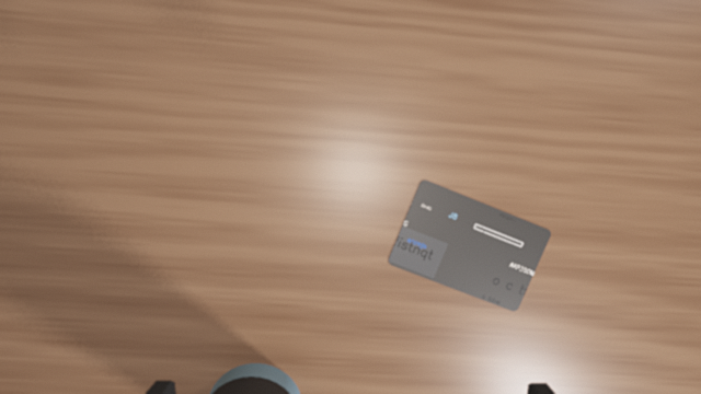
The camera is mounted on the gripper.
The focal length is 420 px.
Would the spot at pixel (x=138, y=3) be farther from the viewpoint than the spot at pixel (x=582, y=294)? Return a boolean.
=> false
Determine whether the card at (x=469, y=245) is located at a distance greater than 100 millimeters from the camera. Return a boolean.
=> true
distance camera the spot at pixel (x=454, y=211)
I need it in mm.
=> 245 millimeters
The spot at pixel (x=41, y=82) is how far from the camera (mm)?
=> 223 millimeters
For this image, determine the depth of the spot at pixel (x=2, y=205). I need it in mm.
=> 229 millimeters
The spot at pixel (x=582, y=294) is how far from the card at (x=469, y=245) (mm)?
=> 79 millimeters
